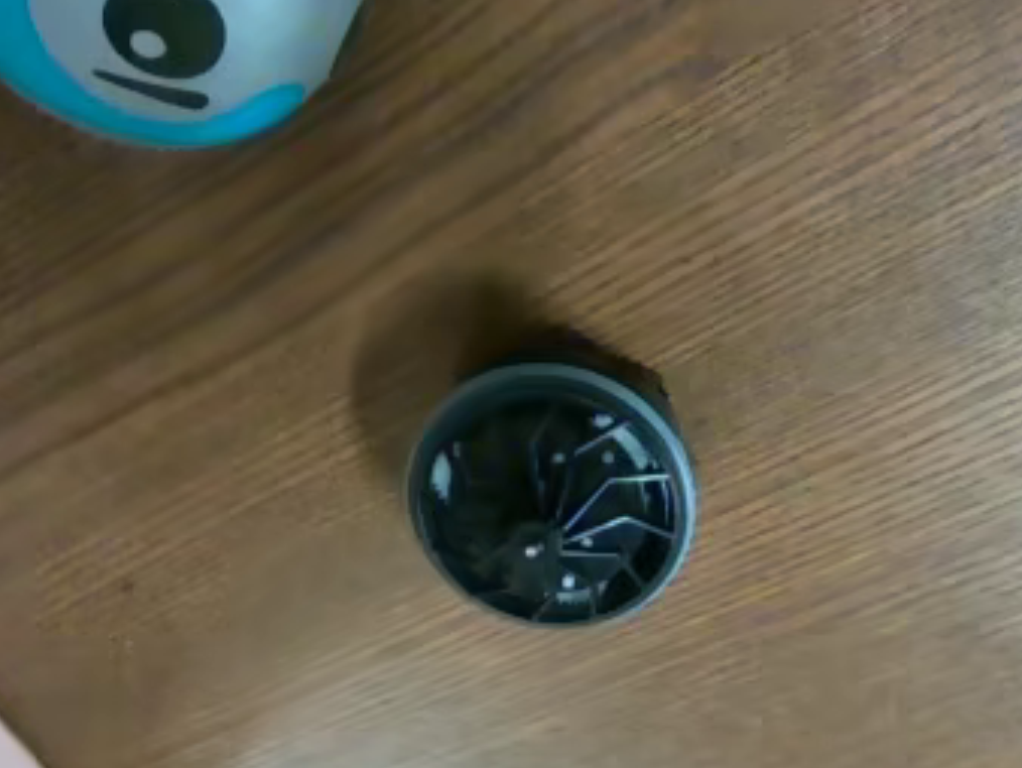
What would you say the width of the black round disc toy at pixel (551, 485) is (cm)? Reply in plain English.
Maybe 5.1 centimeters.

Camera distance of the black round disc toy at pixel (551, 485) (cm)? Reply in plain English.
It's 17.2 centimeters away.

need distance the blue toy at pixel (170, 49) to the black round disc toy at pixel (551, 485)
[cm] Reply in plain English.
About 8.6 centimeters.

